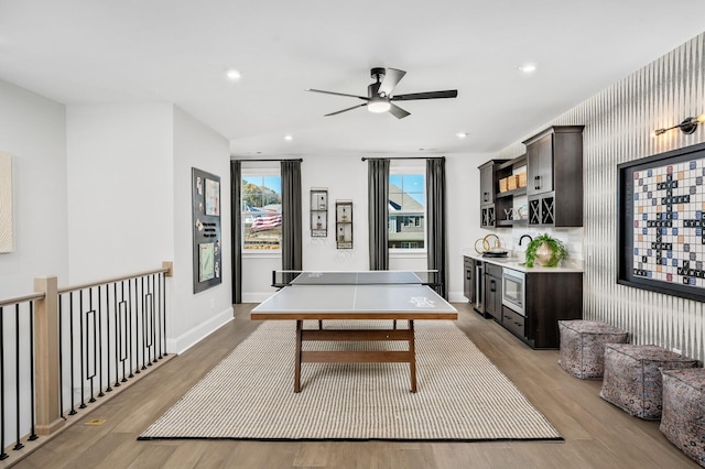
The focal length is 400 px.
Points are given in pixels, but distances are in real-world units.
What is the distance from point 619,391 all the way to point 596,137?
2.51 meters

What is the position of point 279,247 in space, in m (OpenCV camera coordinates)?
(-1.35, 0.23, 7.26)

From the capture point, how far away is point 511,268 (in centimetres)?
477

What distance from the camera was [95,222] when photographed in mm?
4242

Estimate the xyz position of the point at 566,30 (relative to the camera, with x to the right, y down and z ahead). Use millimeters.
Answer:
(1454, -1387, 2684)

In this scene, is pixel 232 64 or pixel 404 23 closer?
pixel 404 23

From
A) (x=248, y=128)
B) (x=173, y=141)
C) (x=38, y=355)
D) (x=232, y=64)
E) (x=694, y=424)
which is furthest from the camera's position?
(x=248, y=128)

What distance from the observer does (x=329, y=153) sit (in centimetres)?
698

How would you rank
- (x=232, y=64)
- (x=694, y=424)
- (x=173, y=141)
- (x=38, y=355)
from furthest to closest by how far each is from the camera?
(x=173, y=141) → (x=232, y=64) → (x=38, y=355) → (x=694, y=424)

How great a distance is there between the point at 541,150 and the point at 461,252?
9.40 ft

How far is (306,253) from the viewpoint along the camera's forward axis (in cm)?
718

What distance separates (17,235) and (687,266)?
5.62 meters

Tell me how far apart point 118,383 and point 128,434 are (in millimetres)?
999

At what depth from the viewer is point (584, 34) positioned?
2.74 meters

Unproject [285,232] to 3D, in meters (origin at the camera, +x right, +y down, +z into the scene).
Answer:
(-1.19, -0.03, 7.04)

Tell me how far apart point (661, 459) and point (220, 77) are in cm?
414

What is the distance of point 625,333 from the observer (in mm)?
3438

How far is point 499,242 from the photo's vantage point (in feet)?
22.5

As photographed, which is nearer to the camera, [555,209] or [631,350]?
[631,350]

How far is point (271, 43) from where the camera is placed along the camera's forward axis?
2.86 metres

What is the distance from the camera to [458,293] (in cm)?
716

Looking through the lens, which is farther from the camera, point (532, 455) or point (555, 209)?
point (555, 209)

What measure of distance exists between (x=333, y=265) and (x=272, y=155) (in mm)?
2259
